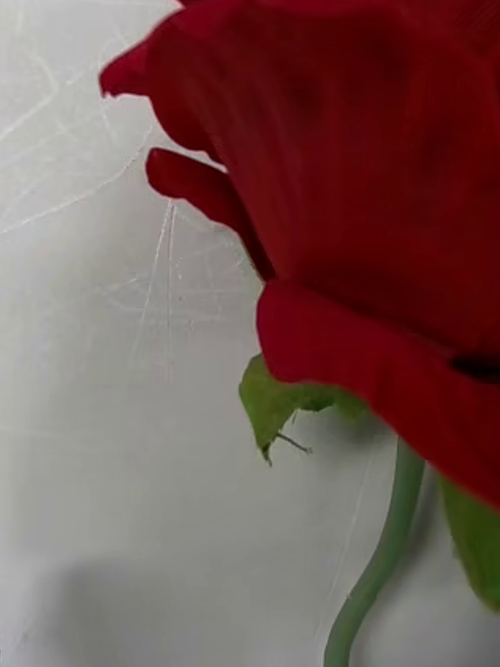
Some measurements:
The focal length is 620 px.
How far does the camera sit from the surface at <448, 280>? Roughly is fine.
Estimated at 7cm.
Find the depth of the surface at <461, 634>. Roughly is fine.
It's roughly 12cm from the lens.
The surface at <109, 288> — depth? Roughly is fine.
13cm.
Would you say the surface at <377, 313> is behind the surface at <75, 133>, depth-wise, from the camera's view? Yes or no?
No
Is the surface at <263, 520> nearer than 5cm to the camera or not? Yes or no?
No
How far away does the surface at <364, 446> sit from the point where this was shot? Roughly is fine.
The depth is 12cm.
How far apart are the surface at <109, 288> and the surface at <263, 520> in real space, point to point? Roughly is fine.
Just about 5cm.
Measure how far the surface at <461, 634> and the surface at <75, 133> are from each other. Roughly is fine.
About 12cm, straight-line.
